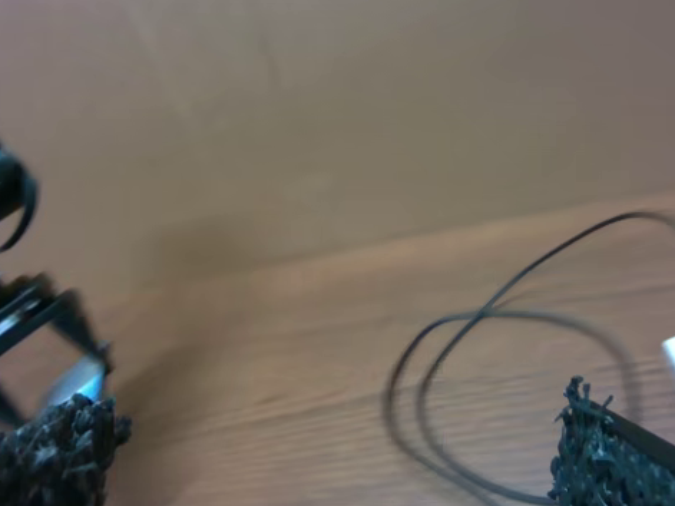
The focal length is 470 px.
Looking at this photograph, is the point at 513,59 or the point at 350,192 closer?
the point at 513,59

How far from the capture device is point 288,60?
54.0 centimetres

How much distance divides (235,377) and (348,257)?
0.743 ft

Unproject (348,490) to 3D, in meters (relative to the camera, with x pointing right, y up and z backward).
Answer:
(0.010, -0.193, -0.377)

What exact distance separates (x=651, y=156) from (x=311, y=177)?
41.3cm

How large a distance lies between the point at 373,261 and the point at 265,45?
297mm

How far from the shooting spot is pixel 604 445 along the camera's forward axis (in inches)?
3.18

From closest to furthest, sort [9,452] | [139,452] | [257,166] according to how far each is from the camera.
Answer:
[9,452] < [139,452] < [257,166]

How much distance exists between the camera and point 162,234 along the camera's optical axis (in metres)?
0.72

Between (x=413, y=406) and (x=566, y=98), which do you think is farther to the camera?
(x=566, y=98)

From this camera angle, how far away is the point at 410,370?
1.498ft

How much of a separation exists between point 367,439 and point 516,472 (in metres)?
0.12

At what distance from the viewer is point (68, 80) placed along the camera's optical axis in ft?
1.96

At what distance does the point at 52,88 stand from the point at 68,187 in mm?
151

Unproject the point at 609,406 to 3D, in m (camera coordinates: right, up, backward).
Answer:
(0.216, -0.121, -0.364)

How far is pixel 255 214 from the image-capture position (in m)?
0.67

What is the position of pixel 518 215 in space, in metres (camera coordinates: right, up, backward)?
(0.236, 0.049, -0.604)

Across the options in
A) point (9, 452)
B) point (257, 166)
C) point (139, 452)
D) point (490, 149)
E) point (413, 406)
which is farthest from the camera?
point (257, 166)

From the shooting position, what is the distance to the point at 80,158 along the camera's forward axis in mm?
662

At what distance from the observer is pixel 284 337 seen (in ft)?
1.83

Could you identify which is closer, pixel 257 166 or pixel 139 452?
pixel 139 452

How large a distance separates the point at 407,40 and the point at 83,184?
50.5 cm

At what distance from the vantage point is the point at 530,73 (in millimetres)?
508
